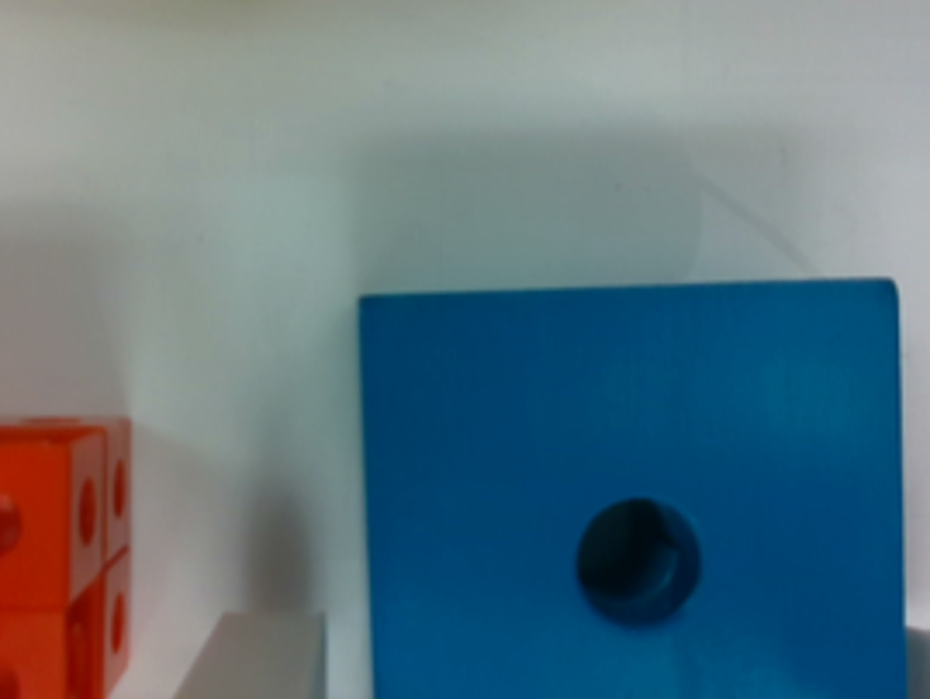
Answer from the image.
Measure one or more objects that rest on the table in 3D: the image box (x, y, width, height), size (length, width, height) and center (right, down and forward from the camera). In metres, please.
1. red cube block: [100, 550, 31, 149], [0.017, 0.001, 0.015], [-0.048, 0.037, 0.143] m

